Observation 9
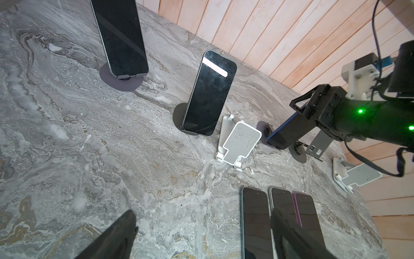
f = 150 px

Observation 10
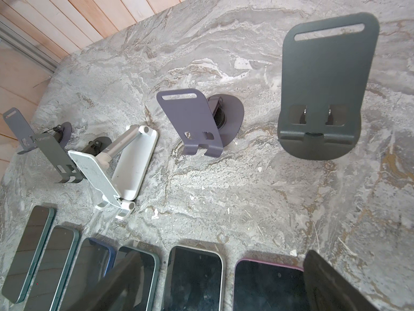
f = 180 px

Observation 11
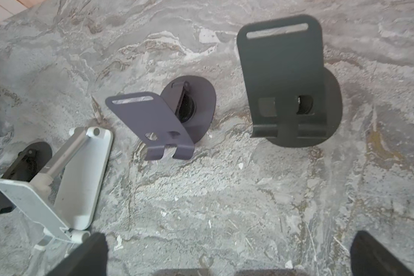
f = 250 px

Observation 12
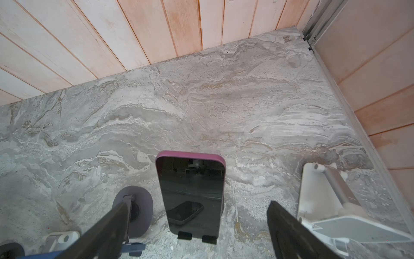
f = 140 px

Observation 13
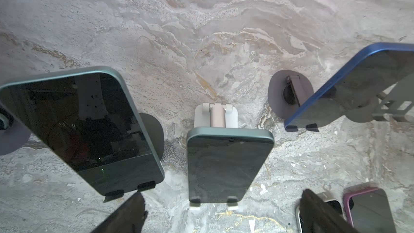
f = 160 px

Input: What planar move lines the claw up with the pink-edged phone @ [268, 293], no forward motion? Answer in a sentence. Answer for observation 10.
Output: The in-plane displacement between the gripper axis and the pink-edged phone @ [268, 293] amounts to 43 mm to the right and 86 mm down.
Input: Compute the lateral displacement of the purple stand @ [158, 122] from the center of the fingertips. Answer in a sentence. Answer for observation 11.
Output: I need to move sideways to line up with the purple stand @ [158, 122], and the move is 62 mm to the left.
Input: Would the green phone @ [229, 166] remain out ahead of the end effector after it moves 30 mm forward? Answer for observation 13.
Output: yes
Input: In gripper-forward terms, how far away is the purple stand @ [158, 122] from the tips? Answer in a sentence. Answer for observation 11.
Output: Moving straight along its axis, the tool tip reaches the level of the purple stand @ [158, 122] after 141 mm.
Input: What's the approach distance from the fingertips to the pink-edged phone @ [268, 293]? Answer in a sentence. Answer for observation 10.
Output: Counting only the direction the gripper points, the pink-edged phone @ [268, 293] is ahead of the jaw tips by 31 mm.
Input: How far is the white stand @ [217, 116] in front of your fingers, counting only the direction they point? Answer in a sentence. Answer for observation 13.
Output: Measured along the approach axis, the fingertips are short of the white stand @ [217, 116] by 133 mm.
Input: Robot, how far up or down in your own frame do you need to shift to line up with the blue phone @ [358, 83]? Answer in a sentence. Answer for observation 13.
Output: Relative to where the jaws point in the wrist view, the blue phone @ [358, 83] is 36 mm up.
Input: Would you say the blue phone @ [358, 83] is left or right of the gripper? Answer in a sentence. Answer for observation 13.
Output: The side of the gripper that the blue phone @ [358, 83] is on is the right.
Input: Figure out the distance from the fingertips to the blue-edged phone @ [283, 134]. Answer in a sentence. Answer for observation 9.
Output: The separation between the fingertips and the blue-edged phone @ [283, 134] measures 366 mm.
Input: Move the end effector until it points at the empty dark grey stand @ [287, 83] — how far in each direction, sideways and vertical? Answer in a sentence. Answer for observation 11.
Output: The sideways and vertical offset from the gripper's axis to the empty dark grey stand @ [287, 83] is 45 mm to the right and 15 mm up.
